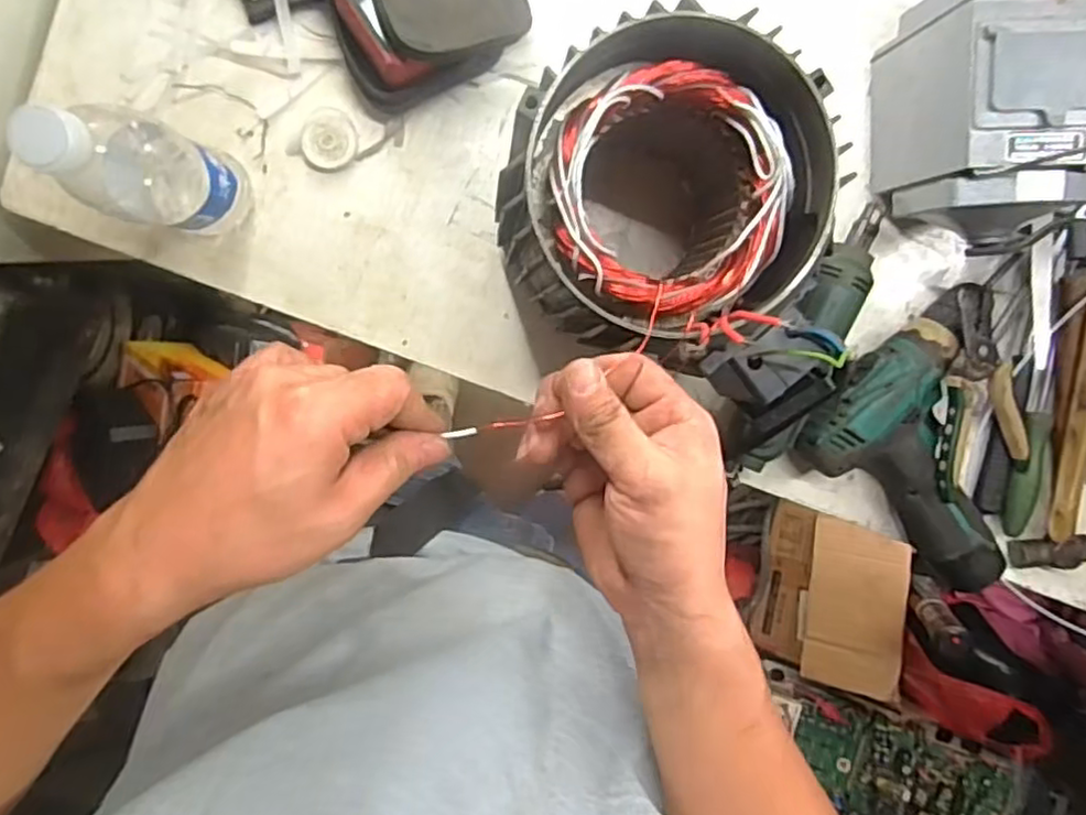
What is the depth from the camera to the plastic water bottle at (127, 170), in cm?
44.9
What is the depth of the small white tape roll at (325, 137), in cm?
54.6
